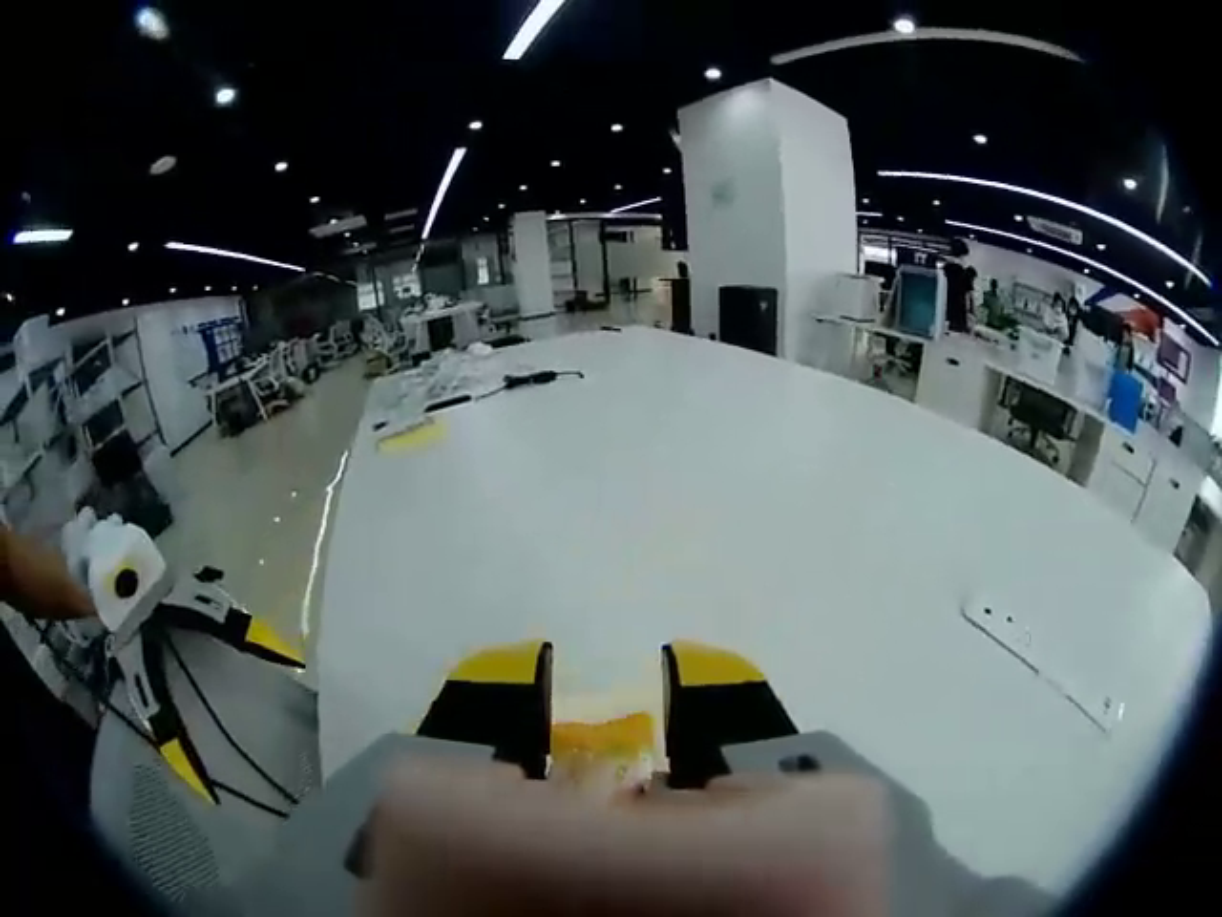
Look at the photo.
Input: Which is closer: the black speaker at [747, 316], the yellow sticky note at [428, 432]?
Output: yellow sticky note
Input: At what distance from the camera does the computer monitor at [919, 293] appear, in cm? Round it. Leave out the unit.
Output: 153
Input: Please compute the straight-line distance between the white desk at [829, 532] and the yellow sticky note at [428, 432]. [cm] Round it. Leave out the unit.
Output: 74
